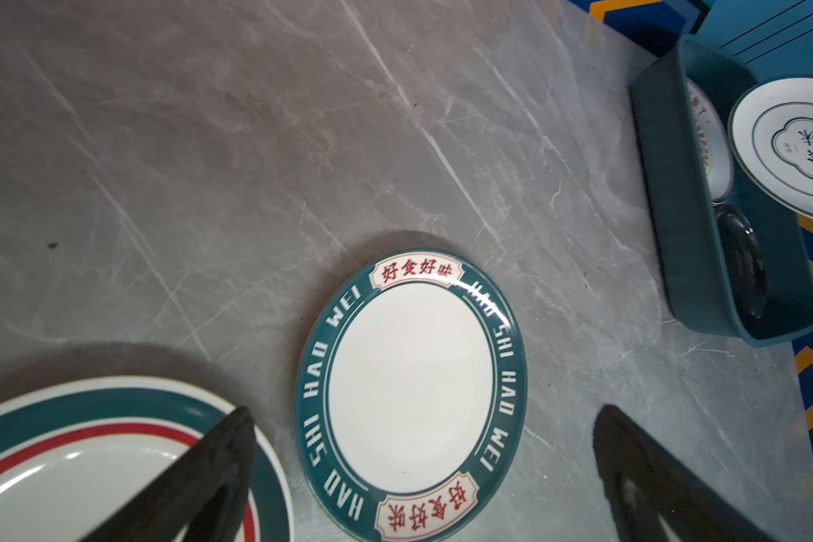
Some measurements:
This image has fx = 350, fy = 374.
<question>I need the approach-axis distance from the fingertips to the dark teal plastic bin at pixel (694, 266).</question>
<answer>26.7 cm</answer>
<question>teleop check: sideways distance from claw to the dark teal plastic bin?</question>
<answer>29.8 cm right</answer>
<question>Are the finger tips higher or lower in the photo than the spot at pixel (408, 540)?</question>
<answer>higher</answer>
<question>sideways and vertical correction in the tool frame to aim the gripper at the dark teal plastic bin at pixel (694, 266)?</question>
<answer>29.8 cm right and 12.5 cm down</answer>
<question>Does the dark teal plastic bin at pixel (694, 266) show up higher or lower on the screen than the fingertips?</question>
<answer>higher</answer>
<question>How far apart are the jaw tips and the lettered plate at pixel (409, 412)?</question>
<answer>17.6 cm</answer>
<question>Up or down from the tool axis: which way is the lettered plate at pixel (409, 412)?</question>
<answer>down</answer>
